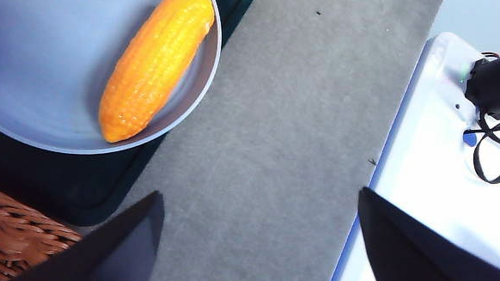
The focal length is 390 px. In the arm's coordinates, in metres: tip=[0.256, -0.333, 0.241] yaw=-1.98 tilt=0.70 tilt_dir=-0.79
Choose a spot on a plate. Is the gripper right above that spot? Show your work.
Plate: pixel (51, 12)
Spot straight below the gripper: (188, 213)
Error right in the picture ≈ -0.117 m
Error up in the picture ≈ 0.155 m
Picture right, in the arm's axes = (cos(yaw), sin(yaw)) = (cos(-1.98), sin(-1.98)) = (-0.398, -0.917)
Picture up, in the arm's axes = (-sin(yaw), cos(yaw)) = (0.917, -0.398)
Move = error right × picture right + error up × picture up = -0.117 × (-0.398, -0.917) + 0.155 × (0.917, -0.398) = (0.189, 0.046) m
New position = tip + move = (0.256, -0.333) + (0.189, 0.046) = (0.445, -0.287) m
Length of the move = √(0.189² + 0.046²) = 0.195 m
Lined up (within 0.02 m)? 0.195 ≥ 0.02, so no
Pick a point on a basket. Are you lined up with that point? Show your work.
Basket: pixel (15, 235)
Spot straight below the gripper: (188, 213)
Error right in the picture ≈ -0.111 m
Error up in the picture ≈ -0.014 m
Picture right, in the arm's axes = (cos(yaw), sin(yaw)) = (cos(-1.98), sin(-1.98)) = (-0.398, -0.917)
Picture up, in the arm's axes = (-sin(yaw), cos(yaw)) = (0.917, -0.398)
Move = error right × picture right + error up × picture up = -0.111 × (-0.398, -0.917) + (-0.014) × (0.917, -0.398) = (0.031, 0.107) m
New position = tip + move = (0.256, -0.333) + (0.031, 0.107) = (0.287, -0.226) m
Length of the move = √(0.031² + 0.107²) = 0.111 m
Lined up (within 0.02 m)? 0.111 ≥ 0.02, so no
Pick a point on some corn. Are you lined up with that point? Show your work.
Corn: pixel (157, 62)
Spot straight below the gripper: (188, 213)
Error right in the picture ≈ -0.034 m
Error up in the picture ≈ 0.108 m
Picture right, in the arm's axes = (cos(yaw), sin(yaw)) = (cos(-1.98), sin(-1.98)) = (-0.398, -0.917)
Picture up, in the arm's axes = (-sin(yaw), cos(yaw)) = (0.917, -0.398)
Move = error right × picture right + error up × picture up = -0.034 × (-0.398, -0.917) + 0.108 × (0.917, -0.398) = (0.113, -0.012) m
New position = tip + move = (0.256, -0.333) + (0.113, -0.012) = (0.369, -0.345) m
Length of the move = √(0.113² + (-0.012)²) = 0.114 m
Lined up (within 0.02 m)? 0.114 ≥ 0.02, so no
